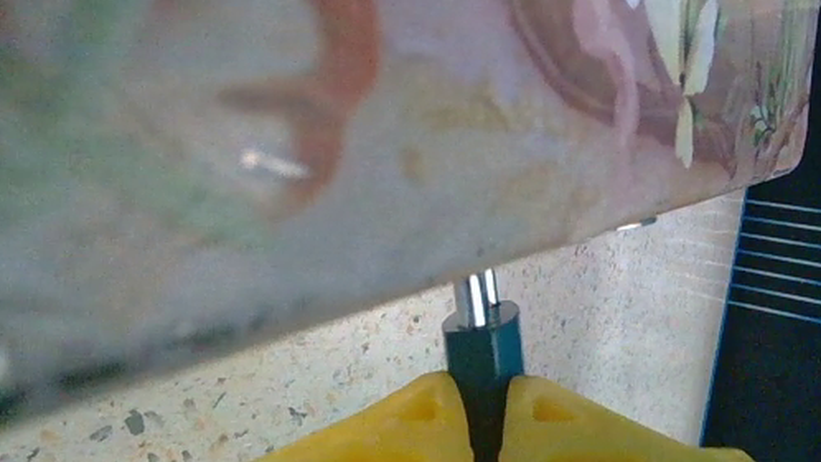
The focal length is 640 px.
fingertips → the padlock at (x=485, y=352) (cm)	1.2
